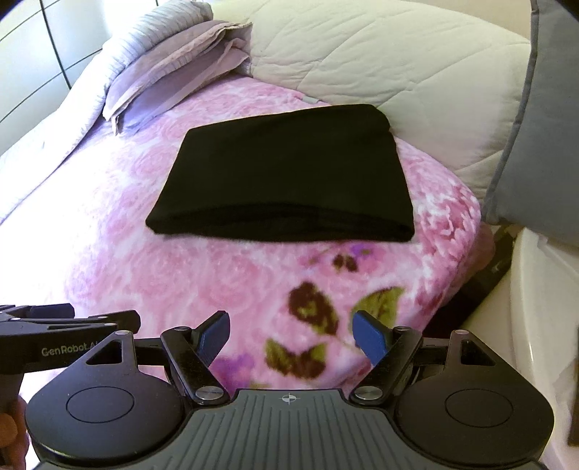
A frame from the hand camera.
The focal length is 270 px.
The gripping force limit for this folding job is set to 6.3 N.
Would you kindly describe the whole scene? A gripper is held over a bed with a pink patterned sheet, on which a black piece of fabric is laid out. Pillows and pale bedding lie around the far side of the bed. Part of a hand is visible at the lower left edge.
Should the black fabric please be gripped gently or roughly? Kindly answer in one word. Gently
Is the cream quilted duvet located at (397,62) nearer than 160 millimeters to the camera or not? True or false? false
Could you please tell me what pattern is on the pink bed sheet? A floral pattern with leaves
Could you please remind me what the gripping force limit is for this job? The gripping force limit is 6.3 N.
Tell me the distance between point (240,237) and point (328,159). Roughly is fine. ~156 millimeters
